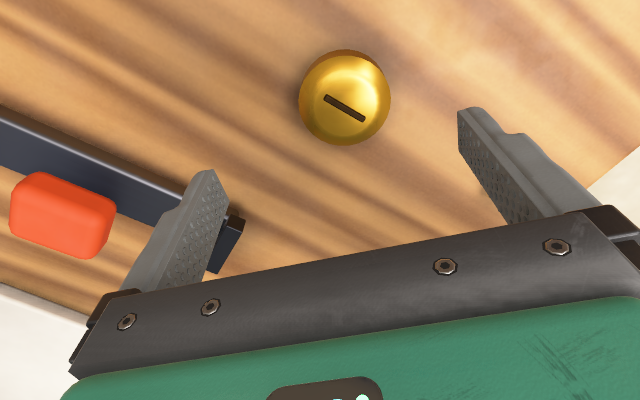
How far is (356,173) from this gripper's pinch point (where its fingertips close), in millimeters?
99

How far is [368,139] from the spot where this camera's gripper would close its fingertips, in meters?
0.089

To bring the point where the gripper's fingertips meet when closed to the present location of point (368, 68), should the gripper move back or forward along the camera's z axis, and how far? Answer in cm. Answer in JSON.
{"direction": "forward", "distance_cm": 3.6}

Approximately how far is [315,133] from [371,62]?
53 mm

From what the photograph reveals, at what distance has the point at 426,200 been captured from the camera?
0.898 feet

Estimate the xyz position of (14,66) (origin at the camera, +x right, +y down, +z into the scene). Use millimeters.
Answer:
(-191, -83, 221)

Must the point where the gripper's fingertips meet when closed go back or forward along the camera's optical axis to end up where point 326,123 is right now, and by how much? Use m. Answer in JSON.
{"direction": "forward", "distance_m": 0.052}

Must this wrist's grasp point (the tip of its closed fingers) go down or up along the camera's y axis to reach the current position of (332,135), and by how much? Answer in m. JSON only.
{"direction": "up", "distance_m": 0.021}

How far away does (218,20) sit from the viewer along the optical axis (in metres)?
0.204

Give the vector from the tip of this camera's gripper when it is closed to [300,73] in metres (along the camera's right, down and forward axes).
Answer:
(-0.019, -0.060, 0.057)

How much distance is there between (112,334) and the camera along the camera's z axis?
79 millimetres

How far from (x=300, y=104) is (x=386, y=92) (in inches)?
2.03

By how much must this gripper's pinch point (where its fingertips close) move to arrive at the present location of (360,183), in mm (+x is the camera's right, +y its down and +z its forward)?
(24, 6, 102)

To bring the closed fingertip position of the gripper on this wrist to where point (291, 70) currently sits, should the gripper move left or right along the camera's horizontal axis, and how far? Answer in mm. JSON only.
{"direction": "left", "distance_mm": 24}

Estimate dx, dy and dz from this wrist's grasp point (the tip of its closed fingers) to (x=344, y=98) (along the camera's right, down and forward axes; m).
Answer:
(0.008, -0.040, 0.043)

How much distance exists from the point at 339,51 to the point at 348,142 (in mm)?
54

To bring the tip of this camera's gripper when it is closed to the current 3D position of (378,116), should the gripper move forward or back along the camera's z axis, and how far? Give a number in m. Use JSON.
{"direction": "forward", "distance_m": 0.050}

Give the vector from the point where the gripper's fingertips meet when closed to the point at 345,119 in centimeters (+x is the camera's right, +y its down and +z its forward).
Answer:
(0.9, -3.0, 5.0)

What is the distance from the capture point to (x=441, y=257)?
0.237 ft

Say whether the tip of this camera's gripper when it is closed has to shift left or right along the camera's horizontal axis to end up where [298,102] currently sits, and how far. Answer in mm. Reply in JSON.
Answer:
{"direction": "left", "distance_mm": 19}
